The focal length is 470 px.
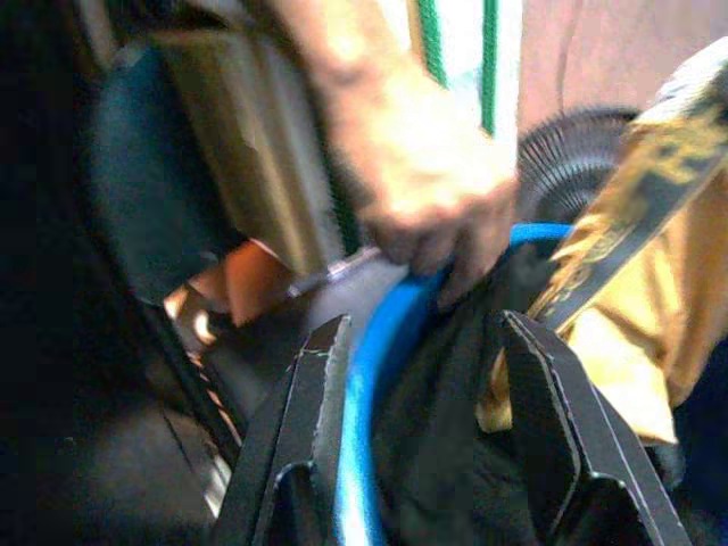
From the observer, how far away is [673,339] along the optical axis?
0.755ft

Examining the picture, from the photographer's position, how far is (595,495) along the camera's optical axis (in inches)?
2.62

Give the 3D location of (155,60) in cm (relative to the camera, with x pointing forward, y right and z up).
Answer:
(28.5, -13.1, 13.0)

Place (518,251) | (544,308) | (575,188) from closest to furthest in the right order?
(544,308)
(518,251)
(575,188)

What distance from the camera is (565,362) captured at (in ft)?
0.28

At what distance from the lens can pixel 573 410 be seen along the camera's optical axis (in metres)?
0.07

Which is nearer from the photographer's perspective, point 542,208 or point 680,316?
point 680,316

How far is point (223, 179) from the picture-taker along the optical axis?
31.3cm

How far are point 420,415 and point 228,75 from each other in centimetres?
21.8

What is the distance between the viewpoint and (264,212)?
0.29 metres

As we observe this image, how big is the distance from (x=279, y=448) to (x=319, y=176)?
0.744 feet

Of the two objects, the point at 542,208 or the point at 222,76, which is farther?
the point at 542,208

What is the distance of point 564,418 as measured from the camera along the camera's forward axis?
0.07 metres

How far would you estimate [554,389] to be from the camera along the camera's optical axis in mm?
79

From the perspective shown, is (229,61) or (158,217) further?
(158,217)

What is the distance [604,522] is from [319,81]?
0.668 ft

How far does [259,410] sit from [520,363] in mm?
52

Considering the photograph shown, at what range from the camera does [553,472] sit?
0.244ft

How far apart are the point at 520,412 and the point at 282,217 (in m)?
0.22

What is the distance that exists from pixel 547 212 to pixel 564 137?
9.7 centimetres

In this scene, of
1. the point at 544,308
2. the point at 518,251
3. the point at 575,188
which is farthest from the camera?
the point at 575,188

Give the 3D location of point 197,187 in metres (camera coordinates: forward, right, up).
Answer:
(0.335, -0.123, 0.061)

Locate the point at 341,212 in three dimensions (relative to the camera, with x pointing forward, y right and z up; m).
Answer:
(0.306, -0.017, 0.039)
